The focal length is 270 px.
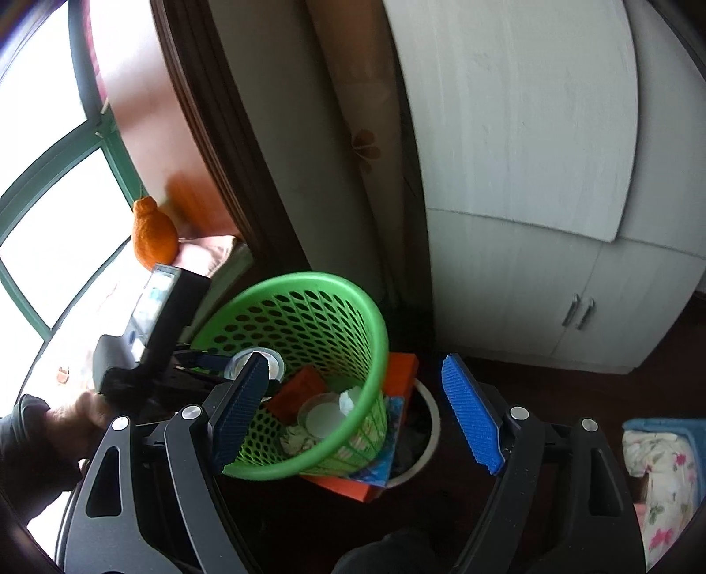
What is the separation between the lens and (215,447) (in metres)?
0.061

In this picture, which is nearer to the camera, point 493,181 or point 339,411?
point 493,181

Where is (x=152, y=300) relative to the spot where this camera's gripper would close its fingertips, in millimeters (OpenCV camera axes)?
(-158, -25, 38)

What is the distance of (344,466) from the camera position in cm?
29.3

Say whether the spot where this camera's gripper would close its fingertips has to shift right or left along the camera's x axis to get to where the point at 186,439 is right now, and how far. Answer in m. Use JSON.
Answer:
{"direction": "left", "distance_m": 0.048}

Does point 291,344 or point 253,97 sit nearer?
point 253,97

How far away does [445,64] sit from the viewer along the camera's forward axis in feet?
0.879

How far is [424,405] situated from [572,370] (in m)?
0.539

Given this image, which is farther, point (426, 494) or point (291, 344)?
point (426, 494)

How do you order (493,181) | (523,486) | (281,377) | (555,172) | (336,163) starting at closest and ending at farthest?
(523,486) → (281,377) → (555,172) → (493,181) → (336,163)

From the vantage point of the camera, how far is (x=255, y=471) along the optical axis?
17.9cm

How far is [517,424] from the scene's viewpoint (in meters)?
0.064

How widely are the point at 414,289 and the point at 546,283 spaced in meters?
0.433

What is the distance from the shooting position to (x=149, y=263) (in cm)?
40.1

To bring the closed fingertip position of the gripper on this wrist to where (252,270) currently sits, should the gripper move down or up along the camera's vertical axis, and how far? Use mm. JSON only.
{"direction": "up", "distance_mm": 60}

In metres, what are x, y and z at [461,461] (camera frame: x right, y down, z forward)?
(0.262, 0.437, 0.535)

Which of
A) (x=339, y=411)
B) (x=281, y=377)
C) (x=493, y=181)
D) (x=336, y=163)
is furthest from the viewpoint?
(x=336, y=163)

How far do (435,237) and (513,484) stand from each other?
0.504 meters

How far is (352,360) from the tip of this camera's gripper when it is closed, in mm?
319

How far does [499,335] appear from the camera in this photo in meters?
0.630

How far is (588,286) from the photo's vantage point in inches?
15.56

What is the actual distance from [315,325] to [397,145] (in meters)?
0.399

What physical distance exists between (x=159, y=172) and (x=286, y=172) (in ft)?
0.816

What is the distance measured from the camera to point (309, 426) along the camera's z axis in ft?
1.345

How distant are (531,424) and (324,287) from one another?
307mm

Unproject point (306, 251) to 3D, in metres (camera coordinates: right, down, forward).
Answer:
(-0.093, -0.063, 0.503)

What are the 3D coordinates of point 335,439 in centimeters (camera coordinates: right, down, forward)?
(-1.6, 12.2, 19.0)
